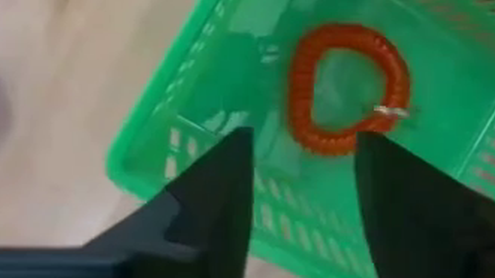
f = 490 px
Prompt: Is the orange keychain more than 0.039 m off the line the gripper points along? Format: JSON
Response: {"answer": false}

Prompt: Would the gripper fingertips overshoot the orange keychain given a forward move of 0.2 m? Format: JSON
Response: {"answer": true}

